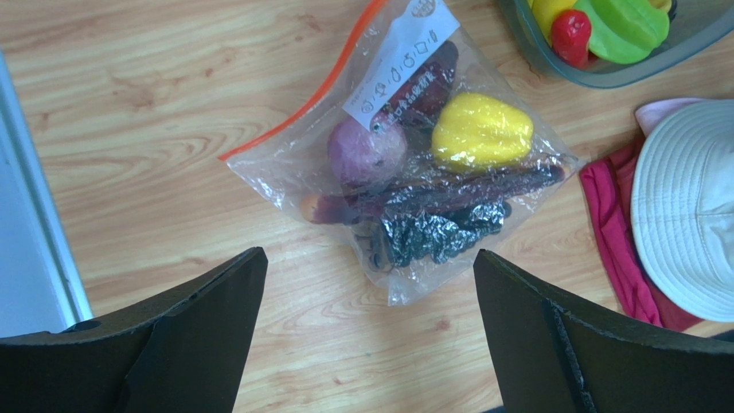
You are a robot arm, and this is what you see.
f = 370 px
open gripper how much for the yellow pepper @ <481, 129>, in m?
My estimate is 0.088 metres.
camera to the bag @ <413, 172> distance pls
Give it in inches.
I'd say 13.2 inches.
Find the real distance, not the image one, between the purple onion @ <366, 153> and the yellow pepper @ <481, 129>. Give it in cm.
Close to 10.4 centimetres.
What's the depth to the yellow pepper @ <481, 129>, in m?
0.329 metres, roughly.
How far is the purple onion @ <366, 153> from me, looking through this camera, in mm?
Somewhere near 328 millimetres.
